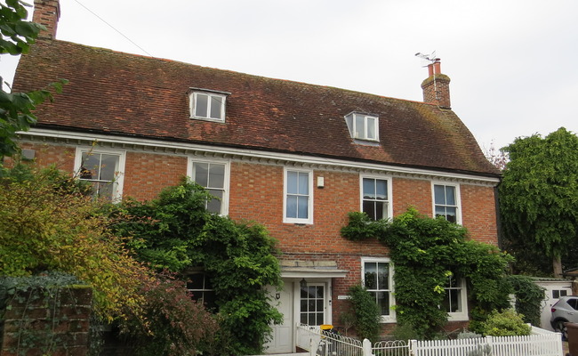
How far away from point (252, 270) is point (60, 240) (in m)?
5.92

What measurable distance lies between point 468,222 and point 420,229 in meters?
2.48

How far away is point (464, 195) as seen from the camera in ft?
53.4

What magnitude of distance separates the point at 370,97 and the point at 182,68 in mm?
7811

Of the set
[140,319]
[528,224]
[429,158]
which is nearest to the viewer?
[140,319]

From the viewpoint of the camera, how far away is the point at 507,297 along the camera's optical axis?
15086mm

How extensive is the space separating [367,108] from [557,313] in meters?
11.2

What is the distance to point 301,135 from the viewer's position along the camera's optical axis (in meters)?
15.0

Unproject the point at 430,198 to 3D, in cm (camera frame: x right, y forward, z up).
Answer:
(500, 1577, -74)

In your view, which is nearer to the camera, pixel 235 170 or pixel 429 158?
pixel 235 170

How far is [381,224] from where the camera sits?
14422mm

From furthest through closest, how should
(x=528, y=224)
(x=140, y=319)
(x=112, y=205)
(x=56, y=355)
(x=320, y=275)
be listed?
(x=528, y=224)
(x=320, y=275)
(x=112, y=205)
(x=140, y=319)
(x=56, y=355)

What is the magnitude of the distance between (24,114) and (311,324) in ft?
35.2

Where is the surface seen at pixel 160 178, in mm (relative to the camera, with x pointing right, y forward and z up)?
(-3623, 12617, -13)

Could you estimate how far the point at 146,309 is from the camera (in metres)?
8.77

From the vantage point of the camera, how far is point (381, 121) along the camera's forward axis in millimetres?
17375

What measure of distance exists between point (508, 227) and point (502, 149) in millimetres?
4899

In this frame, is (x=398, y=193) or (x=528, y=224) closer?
(x=398, y=193)

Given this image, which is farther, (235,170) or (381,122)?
(381,122)

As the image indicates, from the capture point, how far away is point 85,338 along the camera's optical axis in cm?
454

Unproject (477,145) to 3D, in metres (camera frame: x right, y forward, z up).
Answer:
(7.60, 18.08, 1.31)

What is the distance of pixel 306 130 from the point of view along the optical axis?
15.4m

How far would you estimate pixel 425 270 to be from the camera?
47.5 ft
